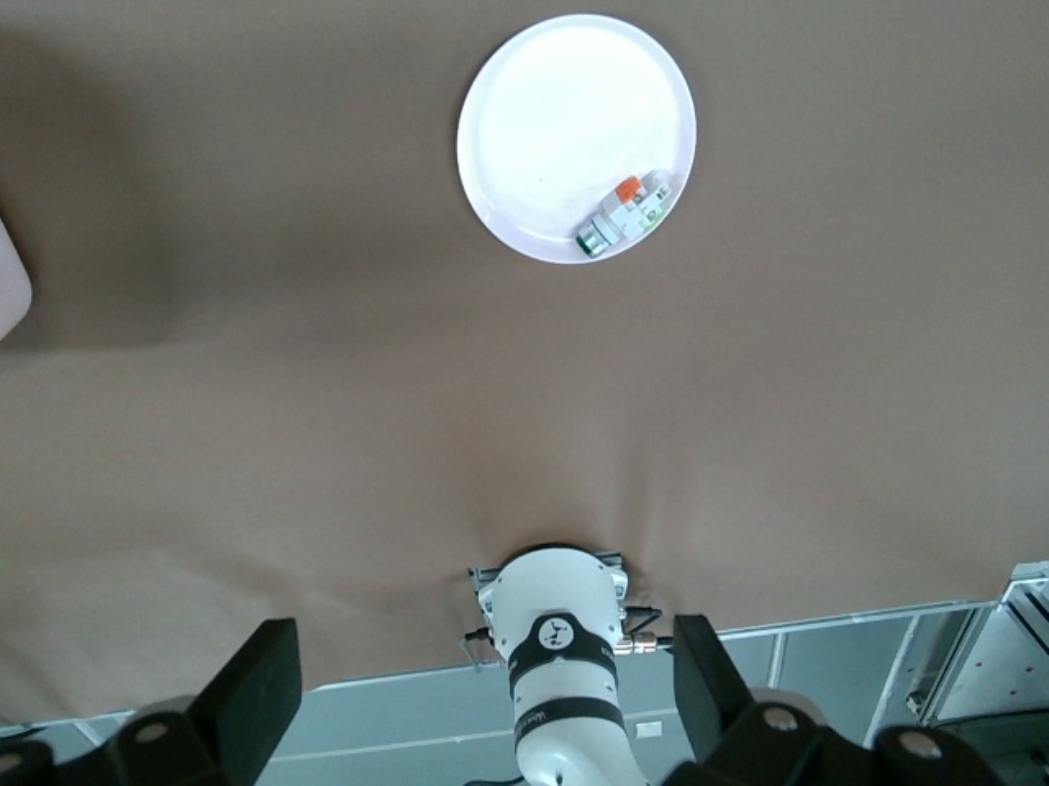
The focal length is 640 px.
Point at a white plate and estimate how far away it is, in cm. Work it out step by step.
Position in the image: (577, 107)
Edge pixels: (470, 200), (677, 68)
Apparent size = √((677 - 470)² + (200 - 68)²) = 246 px
Real size ≈ 18.3 cm
Distance = focal length · real size / apparent size = 640 · 18.3 / 246 = 47.6 cm
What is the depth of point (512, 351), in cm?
60.7
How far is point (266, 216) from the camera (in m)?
0.519
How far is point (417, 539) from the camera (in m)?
0.746
